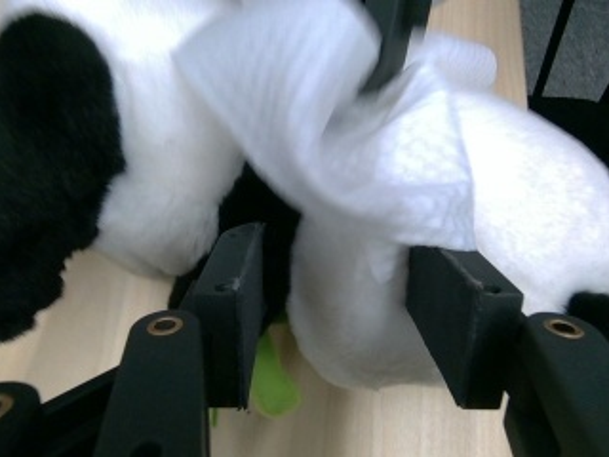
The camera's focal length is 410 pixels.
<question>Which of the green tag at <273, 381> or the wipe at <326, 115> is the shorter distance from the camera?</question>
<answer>The wipe is closer to the camera.</answer>
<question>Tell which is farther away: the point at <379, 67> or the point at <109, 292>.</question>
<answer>the point at <109, 292></answer>
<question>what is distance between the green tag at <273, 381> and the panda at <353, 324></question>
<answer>The distance is about 0.095 metres.</answer>
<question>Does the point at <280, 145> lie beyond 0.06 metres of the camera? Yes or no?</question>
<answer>yes</answer>
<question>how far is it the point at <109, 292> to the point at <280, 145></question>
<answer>I'd say 0.176 metres.</answer>
